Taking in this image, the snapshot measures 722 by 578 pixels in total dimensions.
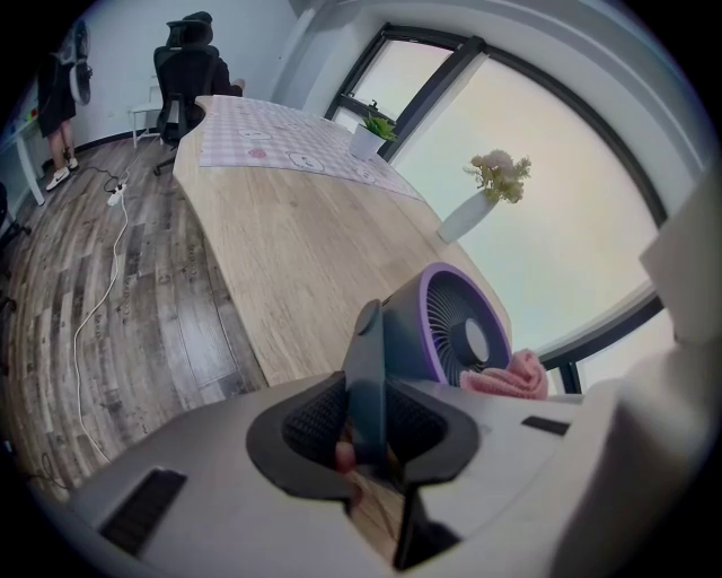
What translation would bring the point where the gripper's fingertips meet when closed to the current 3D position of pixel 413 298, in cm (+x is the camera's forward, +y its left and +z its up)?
(0.6, -2.9, 4.7)

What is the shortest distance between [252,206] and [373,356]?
0.220m

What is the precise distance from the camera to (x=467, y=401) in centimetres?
6.3

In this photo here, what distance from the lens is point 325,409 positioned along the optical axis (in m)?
0.083

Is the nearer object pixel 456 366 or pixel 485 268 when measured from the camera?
pixel 456 366

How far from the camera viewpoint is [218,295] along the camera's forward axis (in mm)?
729

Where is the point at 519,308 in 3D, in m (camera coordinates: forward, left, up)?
(0.754, -0.895, -0.107)

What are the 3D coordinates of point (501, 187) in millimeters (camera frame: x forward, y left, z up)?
(320, -355, 257)

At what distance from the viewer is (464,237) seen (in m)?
0.883

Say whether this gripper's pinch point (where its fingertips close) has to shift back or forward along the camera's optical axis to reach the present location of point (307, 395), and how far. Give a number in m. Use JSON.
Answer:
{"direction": "back", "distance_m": 0.034}

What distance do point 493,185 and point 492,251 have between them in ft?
1.968

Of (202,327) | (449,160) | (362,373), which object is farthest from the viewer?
(449,160)

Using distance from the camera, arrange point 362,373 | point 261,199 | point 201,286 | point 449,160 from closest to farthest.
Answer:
point 362,373 → point 261,199 → point 201,286 → point 449,160

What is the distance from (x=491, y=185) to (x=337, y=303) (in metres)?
0.495

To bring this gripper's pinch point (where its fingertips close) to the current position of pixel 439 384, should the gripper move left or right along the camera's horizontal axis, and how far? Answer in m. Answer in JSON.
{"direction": "right", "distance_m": 0.038}

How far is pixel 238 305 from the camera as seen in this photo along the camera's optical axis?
0.412ft

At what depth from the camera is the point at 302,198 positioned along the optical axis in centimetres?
23.7

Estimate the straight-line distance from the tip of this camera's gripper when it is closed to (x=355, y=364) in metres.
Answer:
0.012

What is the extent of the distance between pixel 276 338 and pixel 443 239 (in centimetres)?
51.5

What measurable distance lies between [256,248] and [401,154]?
1.333 meters

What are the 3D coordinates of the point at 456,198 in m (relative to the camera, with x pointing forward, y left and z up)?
(0.884, -0.581, 0.555)

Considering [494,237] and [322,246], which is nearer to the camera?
[322,246]

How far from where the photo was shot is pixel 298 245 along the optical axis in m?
0.188

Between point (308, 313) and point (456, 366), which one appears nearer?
point (456, 366)

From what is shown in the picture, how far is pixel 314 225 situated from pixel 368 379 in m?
0.198

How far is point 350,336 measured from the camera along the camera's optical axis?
165 mm

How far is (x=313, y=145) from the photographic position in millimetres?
382
